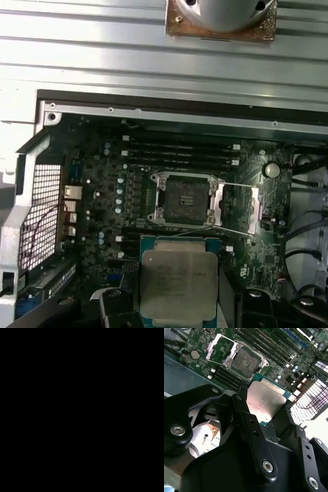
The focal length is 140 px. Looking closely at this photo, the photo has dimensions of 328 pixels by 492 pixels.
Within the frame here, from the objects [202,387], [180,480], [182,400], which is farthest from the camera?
[202,387]

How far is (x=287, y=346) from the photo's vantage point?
1.043 feet

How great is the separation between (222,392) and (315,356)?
316mm

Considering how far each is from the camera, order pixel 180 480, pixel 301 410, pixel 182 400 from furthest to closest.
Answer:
pixel 301 410 > pixel 182 400 > pixel 180 480

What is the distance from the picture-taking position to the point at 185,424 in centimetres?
6.9

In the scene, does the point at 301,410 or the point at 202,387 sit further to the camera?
the point at 301,410

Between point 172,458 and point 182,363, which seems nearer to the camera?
point 172,458

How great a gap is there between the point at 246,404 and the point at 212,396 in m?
0.026

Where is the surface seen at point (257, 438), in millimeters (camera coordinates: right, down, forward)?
(6, 16, 74)

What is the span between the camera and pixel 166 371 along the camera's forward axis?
11.65 inches

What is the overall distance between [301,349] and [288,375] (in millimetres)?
70

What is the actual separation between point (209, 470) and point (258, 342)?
0.319 meters

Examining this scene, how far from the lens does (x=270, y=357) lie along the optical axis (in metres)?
0.333

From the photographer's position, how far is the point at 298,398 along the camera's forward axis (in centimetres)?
35.2

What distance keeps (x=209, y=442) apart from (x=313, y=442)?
0.420m

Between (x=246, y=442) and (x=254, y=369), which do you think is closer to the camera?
(x=246, y=442)

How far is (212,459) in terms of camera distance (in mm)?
62

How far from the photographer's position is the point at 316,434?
487 mm

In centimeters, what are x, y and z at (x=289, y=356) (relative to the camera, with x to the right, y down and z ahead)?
(10.8, -13.1, 32.7)

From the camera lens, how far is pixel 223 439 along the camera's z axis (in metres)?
0.099

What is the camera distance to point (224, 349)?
32.8cm

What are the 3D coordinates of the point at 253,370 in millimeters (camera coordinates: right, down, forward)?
(19, -103, 351)

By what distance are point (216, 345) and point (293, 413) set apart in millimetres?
252
